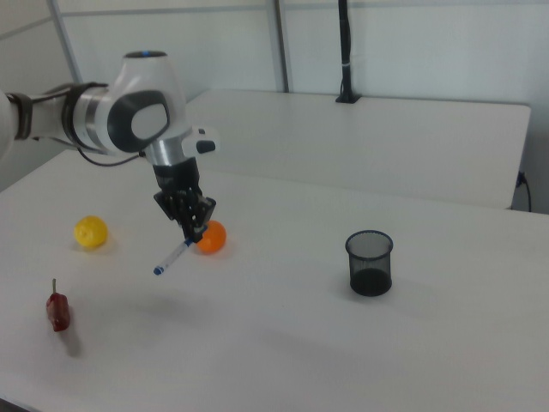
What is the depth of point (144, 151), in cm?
87.6
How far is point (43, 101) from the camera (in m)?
0.764
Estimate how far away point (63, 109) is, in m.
0.783
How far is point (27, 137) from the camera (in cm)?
74.9
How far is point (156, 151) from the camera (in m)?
0.855
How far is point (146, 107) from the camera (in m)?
0.762
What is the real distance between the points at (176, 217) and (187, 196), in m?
0.067
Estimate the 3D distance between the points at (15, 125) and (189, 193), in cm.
34.8
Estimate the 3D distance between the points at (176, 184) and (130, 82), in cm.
19.7
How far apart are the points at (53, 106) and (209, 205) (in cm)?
29.6
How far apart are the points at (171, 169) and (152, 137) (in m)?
0.102
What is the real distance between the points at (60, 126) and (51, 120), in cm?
1.5
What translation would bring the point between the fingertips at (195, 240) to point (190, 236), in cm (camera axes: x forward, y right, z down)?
0.0, -0.8, -0.8
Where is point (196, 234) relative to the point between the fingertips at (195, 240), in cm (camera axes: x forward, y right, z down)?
-2.3, 0.5, -1.3
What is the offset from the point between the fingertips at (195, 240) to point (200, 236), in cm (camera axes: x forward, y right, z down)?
-2.2, 1.3, -1.0
